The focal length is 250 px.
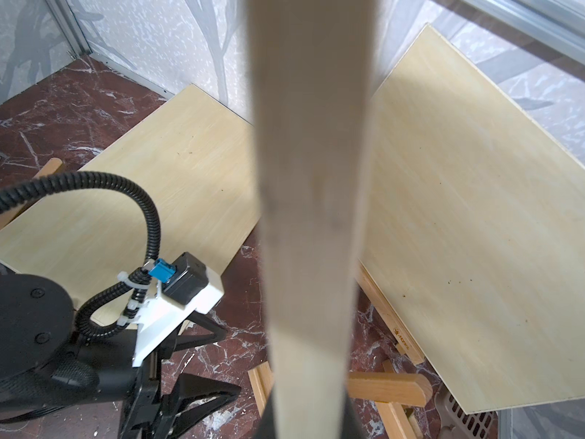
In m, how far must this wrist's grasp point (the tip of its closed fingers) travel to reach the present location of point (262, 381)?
0.303

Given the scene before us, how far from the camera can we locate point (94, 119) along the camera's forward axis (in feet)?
1.801

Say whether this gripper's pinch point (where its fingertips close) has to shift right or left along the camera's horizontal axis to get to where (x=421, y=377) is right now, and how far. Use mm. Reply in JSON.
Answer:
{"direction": "right", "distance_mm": 35}

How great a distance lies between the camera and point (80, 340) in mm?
213

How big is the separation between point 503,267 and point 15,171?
31.73 inches

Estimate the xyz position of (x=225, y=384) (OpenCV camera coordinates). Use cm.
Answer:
(-7.0, 16.0, 26.0)

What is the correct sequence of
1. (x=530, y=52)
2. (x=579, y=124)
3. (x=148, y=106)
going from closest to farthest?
(x=530, y=52) → (x=579, y=124) → (x=148, y=106)

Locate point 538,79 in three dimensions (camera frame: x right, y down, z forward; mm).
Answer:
(320, -170, 303)

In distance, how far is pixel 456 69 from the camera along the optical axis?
306 millimetres

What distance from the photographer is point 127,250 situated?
0.409m

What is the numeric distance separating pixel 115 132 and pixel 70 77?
0.612 feet

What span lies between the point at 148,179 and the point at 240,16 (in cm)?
30.9

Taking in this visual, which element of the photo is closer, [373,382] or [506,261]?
[373,382]

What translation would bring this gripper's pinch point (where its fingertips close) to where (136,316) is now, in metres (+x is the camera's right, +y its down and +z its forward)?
(-0.146, 0.031, 0.136)

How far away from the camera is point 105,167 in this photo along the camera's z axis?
1.487 ft

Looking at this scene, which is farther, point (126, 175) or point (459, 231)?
point (126, 175)

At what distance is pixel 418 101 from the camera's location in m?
0.334

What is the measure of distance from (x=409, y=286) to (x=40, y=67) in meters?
0.915

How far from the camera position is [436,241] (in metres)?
0.349

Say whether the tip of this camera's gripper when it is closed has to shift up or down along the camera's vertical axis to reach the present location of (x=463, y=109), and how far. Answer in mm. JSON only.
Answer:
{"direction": "up", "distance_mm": 180}

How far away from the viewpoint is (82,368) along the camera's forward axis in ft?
0.644

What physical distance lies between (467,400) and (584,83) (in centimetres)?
43.7

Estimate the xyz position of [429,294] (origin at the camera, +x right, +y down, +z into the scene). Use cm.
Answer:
(21.6, 10.9, 37.4)

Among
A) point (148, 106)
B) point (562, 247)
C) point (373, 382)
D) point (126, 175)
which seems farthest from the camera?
point (148, 106)

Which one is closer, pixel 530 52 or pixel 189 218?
pixel 530 52

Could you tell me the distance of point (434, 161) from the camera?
0.326 meters

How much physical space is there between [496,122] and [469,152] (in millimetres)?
40
